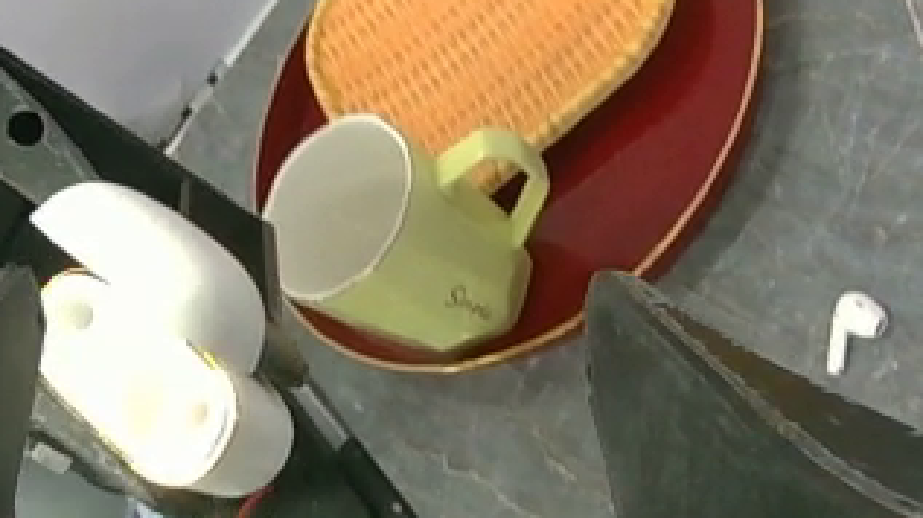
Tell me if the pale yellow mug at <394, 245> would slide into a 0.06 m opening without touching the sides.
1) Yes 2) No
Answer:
2) No
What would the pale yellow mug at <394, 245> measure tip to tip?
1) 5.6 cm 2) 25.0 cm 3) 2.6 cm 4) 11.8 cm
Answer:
4) 11.8 cm
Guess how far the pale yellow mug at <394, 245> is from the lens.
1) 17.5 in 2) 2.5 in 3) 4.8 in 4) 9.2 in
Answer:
1) 17.5 in
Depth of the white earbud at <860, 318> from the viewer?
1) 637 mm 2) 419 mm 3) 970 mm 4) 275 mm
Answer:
2) 419 mm
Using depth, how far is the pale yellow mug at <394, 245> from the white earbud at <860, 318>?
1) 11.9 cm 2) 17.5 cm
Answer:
2) 17.5 cm
